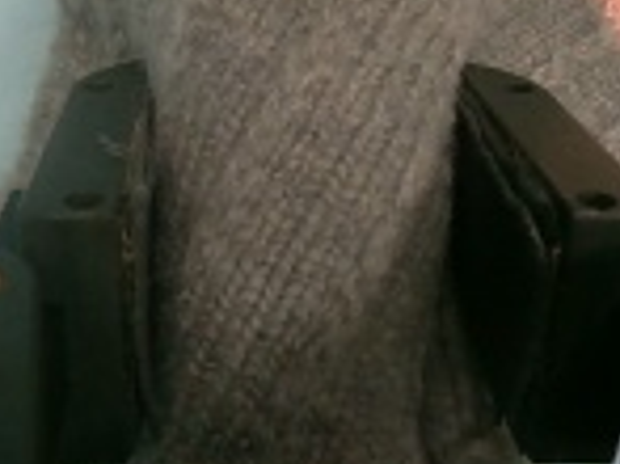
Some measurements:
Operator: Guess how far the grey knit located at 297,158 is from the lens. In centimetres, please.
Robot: approximately 8.5 cm
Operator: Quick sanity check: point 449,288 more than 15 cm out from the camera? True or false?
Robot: false
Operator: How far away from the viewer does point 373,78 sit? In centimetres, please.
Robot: approximately 8.6 cm
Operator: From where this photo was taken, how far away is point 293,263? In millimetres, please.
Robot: approximately 84 mm
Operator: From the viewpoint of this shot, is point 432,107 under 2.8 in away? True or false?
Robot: false
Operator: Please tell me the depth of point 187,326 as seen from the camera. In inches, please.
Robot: approximately 3.3 in
